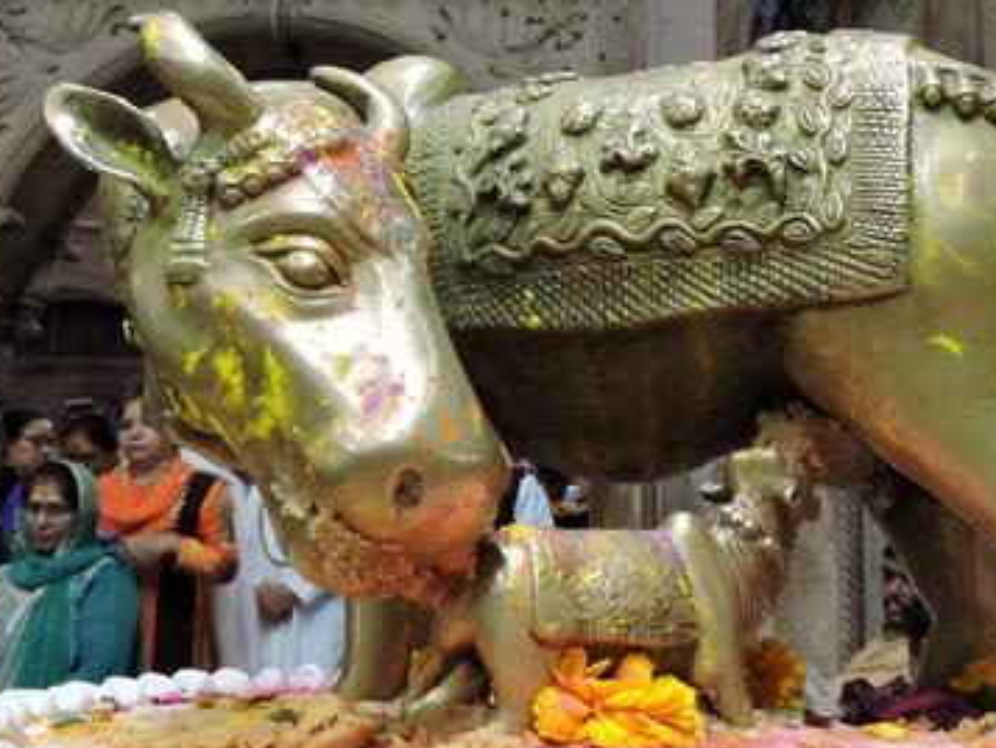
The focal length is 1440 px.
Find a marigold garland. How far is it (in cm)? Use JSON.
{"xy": [617, 704], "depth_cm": 111.2}
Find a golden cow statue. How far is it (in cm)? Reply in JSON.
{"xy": [648, 316], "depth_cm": 122.8}
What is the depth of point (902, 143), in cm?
120.6
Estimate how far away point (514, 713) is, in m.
1.110
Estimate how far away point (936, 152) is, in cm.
121.2
